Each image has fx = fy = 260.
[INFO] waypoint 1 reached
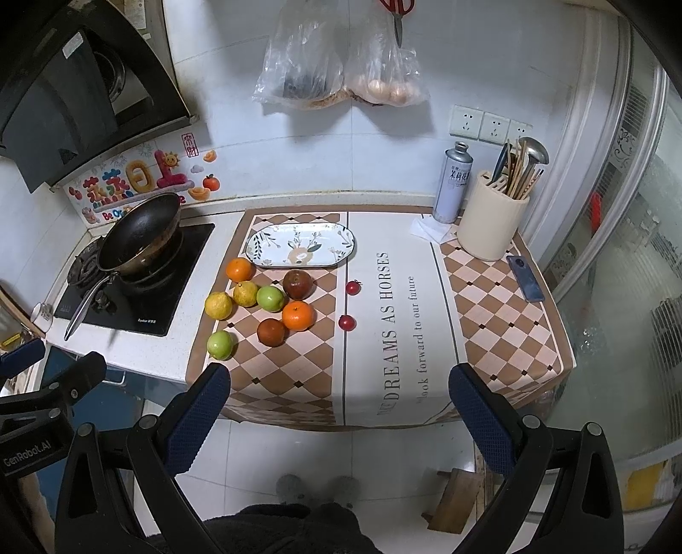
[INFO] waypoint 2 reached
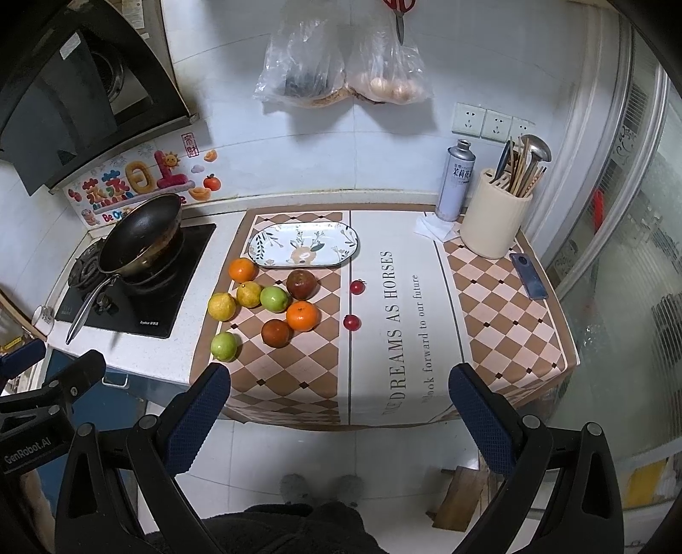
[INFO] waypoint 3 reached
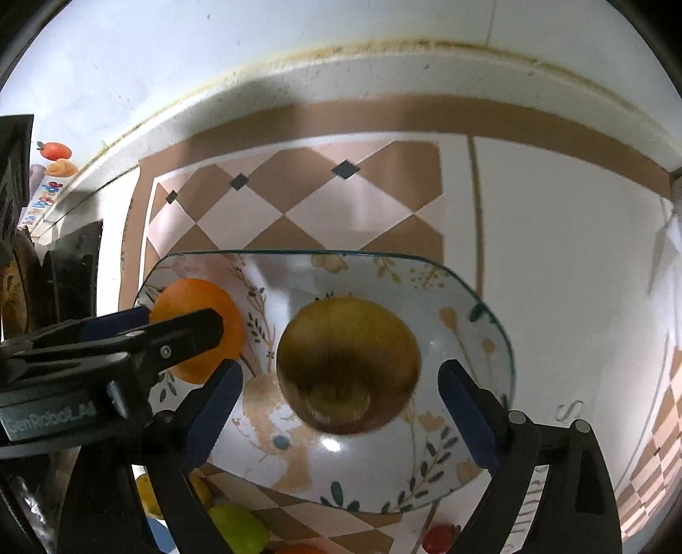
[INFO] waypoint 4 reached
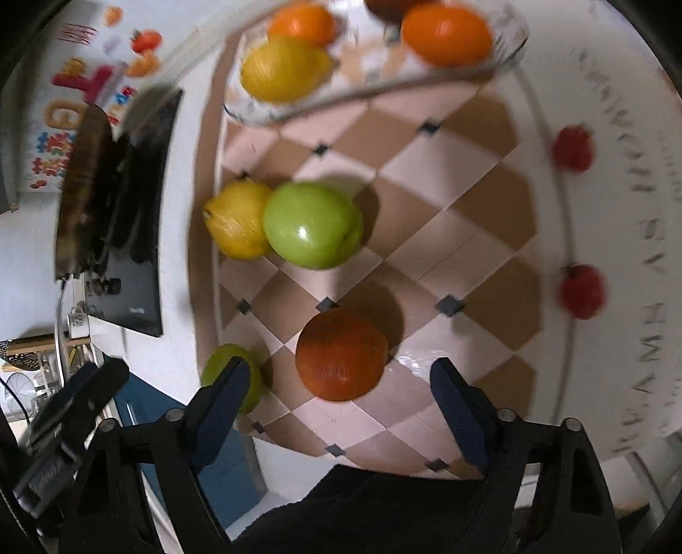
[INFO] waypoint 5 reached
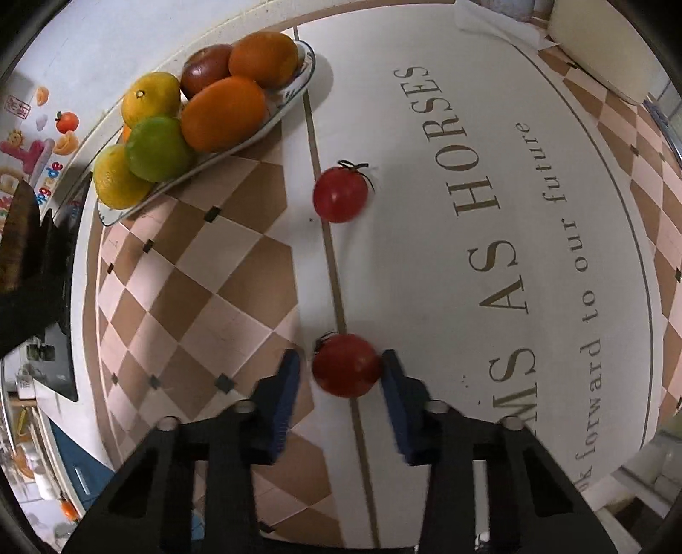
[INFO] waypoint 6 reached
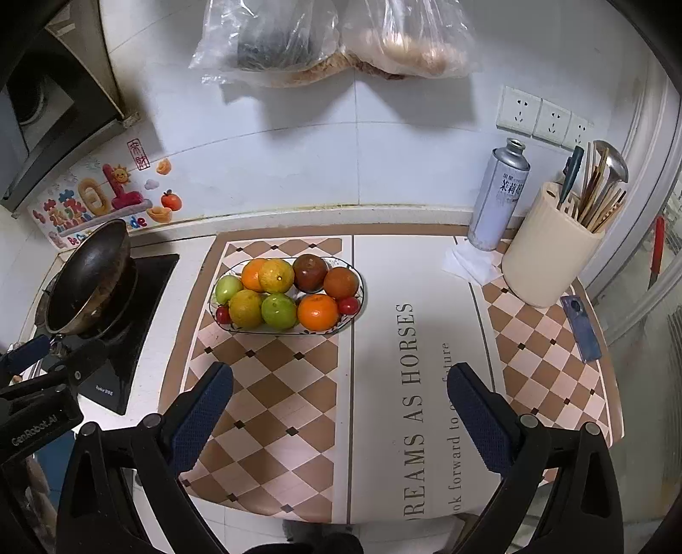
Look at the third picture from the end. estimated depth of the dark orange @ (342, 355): 13 centimeters
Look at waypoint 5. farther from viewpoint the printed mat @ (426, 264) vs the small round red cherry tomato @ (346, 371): The printed mat
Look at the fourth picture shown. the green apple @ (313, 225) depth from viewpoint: 13 centimeters
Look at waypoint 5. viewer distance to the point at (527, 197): 12 centimeters
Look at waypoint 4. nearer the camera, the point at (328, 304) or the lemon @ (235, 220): The lemon @ (235, 220)
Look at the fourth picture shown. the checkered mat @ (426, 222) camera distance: 15 centimeters
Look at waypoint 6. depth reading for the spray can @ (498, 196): 40 centimeters
